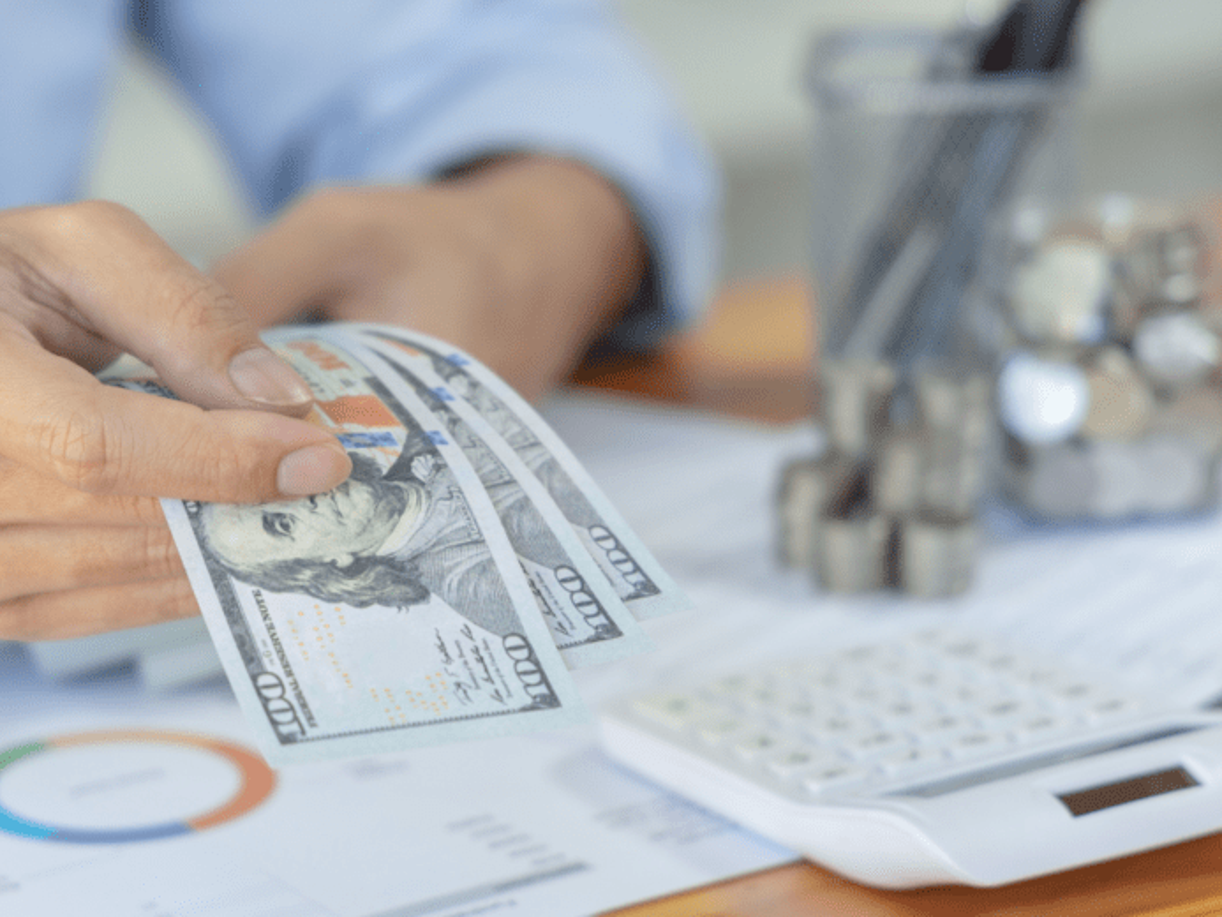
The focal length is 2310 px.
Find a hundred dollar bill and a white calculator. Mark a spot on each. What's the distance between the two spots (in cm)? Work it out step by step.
Hundred dollar bill: pixel (374, 586), depth ~ 54.7 cm
White calculator: pixel (958, 760), depth ~ 56.4 cm
Difference across the image ~ 14.9 cm
Depth difference = 56.4 - 54.7 = 1.7 cm
Straight-line distance = sqrt(difference across the image**2 + depth difference**2) = sqrt(14.9**2 + 1.7**2) = 15.0 cm
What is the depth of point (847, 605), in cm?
71.6
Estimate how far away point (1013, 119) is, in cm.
83.8
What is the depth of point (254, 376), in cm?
55.4
